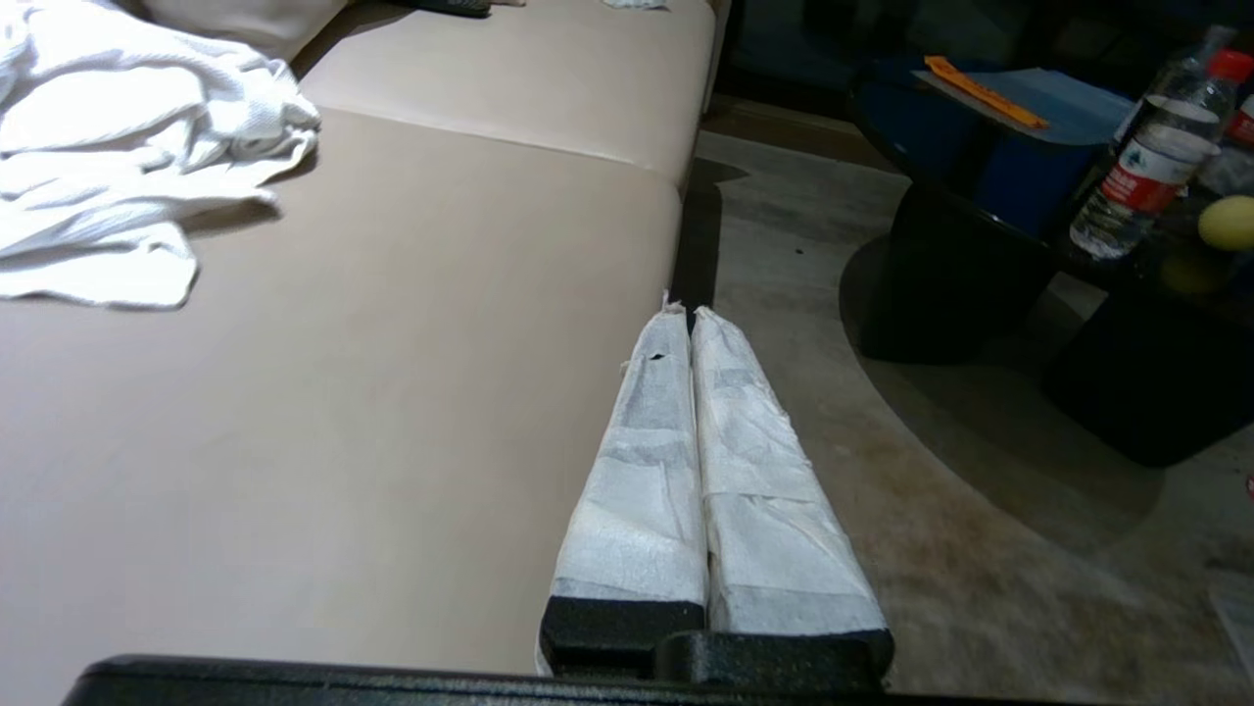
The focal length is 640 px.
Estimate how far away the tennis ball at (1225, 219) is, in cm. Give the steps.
Physical size ≈ 6.2 cm
Endpoints: (1225, 198), (1225, 250)
Apparent size = 250 − 198 = 52 px
Distance from the camera = focal length × physical size / apparent size = 640 × 6.2 / 52 = 76.3 cm
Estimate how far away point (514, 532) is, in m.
0.355
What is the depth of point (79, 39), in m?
0.544
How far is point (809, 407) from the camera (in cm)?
110.3
